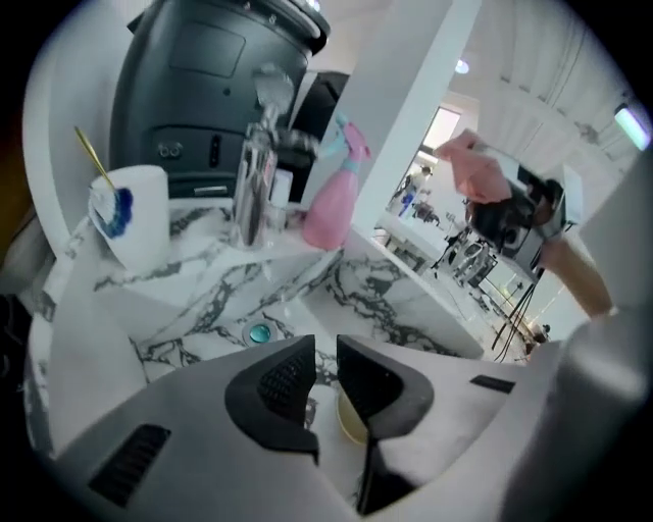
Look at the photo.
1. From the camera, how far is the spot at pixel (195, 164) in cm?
28.6cm
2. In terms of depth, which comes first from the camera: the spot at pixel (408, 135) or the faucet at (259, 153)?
the faucet at (259, 153)
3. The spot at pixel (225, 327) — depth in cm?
22.4cm
